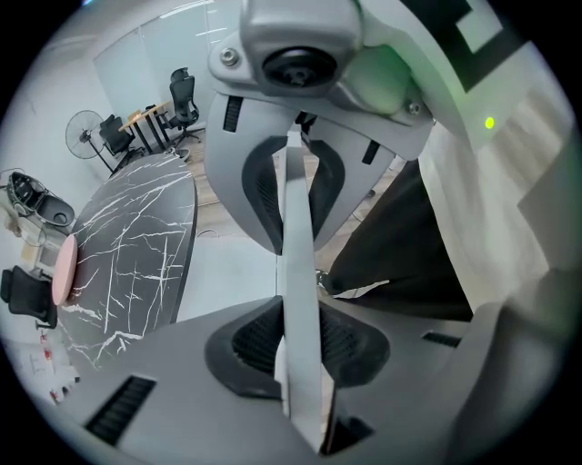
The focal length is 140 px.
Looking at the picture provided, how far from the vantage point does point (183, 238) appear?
0.711ft

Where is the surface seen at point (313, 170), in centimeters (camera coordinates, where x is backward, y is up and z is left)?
(-140.6, 66.7, -23.2)

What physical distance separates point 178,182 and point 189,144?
7.361 feet

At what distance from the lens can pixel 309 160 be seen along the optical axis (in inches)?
58.58

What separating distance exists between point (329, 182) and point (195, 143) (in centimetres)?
252.3

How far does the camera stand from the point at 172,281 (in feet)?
0.588

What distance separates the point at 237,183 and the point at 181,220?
22.0cm

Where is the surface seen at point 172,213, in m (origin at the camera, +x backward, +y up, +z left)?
(-0.239, 0.038, 0.257)

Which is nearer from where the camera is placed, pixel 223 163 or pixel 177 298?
pixel 223 163

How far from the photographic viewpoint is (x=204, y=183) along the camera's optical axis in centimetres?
123.6

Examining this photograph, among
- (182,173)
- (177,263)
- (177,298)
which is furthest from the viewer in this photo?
(182,173)

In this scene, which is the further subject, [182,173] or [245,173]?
[182,173]

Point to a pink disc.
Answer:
(64, 268)

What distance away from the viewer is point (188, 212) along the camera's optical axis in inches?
9.59

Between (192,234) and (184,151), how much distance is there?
2.084 m

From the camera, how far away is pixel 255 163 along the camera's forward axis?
0.106 metres

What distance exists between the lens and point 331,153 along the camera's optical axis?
10.5 cm

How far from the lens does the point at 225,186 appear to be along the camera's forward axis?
0.108 m
